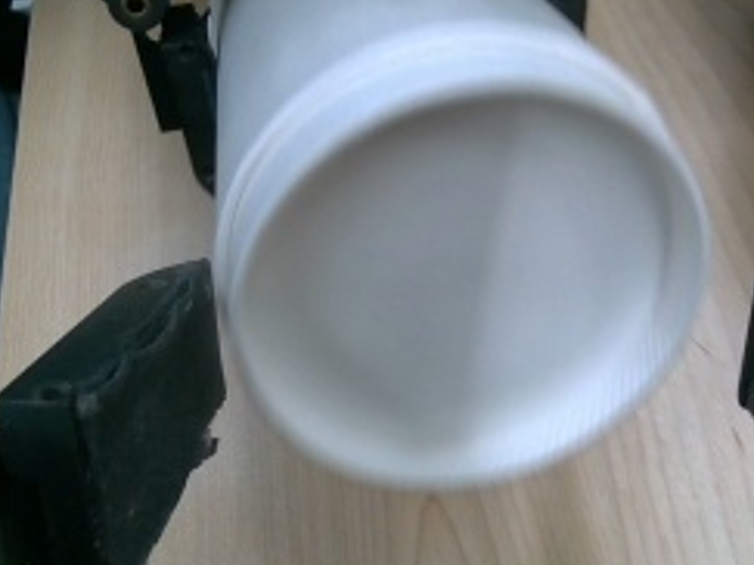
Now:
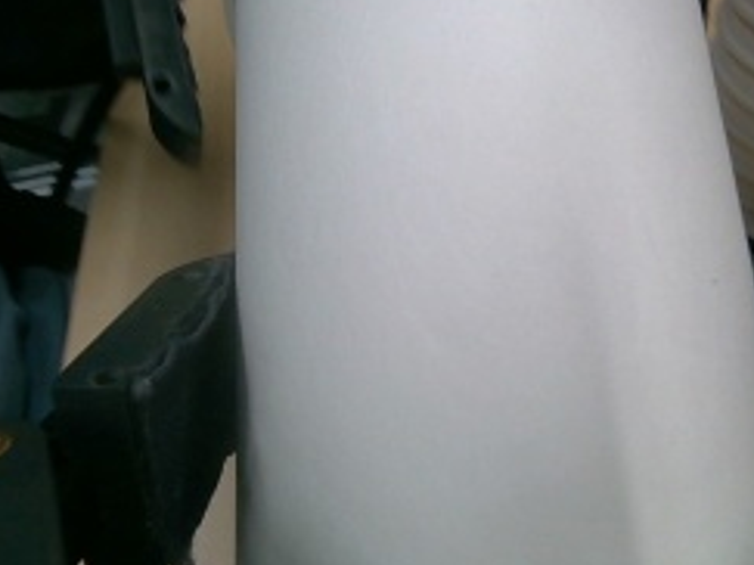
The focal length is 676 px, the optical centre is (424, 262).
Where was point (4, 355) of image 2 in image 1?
out of view
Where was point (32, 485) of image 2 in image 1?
on the gripper
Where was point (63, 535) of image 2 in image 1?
on the gripper
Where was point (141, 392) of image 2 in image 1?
on the gripper
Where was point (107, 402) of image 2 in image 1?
on the gripper
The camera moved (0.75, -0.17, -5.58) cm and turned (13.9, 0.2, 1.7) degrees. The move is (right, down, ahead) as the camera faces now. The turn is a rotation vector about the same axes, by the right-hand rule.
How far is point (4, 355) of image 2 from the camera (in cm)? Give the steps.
Same point in image 1: out of view, so can't triangulate
Estimated depth ≈ 29.0 cm
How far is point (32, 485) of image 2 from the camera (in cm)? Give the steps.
Same point in image 1: it moves with the camera, so can't triangulate
Estimated depth ≈ 5.9 cm
